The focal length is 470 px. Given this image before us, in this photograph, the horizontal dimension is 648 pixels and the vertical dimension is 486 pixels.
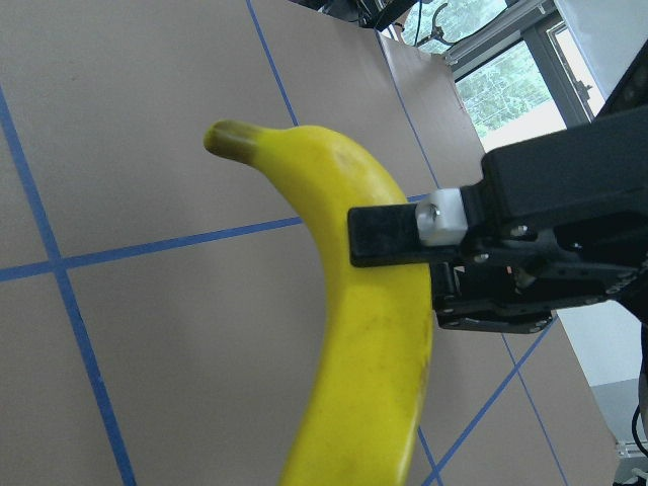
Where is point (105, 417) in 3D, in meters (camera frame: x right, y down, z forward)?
(-0.178, 0.141, 0.382)

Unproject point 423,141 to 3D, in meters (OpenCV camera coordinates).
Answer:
(0.219, -0.229, 1.035)

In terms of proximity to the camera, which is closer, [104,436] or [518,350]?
[104,436]

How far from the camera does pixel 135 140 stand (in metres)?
0.497

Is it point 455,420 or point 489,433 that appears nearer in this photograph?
point 455,420

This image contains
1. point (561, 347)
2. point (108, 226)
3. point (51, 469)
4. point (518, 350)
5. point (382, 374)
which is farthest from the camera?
point (561, 347)

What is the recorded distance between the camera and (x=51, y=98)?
444 millimetres

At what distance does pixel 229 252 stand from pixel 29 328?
0.710ft

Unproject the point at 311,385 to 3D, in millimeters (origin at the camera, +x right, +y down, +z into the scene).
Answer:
(-15, 166, 555)

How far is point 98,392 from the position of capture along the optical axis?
1.264 feet

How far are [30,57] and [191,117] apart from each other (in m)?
0.173

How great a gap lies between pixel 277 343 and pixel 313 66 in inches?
19.76

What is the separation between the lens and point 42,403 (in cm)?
35.4

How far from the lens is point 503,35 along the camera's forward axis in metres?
1.274

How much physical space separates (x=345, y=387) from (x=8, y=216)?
342 millimetres

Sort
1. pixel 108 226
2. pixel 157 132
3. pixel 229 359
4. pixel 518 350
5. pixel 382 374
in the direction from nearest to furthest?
pixel 382 374 < pixel 108 226 < pixel 229 359 < pixel 157 132 < pixel 518 350

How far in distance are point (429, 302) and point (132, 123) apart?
42.4 centimetres

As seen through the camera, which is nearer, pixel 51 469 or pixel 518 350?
pixel 51 469

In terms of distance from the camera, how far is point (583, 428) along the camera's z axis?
1.115m

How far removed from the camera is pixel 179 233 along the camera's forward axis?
0.496 m

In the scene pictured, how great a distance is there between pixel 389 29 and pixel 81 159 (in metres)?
0.967

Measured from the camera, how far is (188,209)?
0.516 m

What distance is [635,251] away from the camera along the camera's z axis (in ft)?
0.581
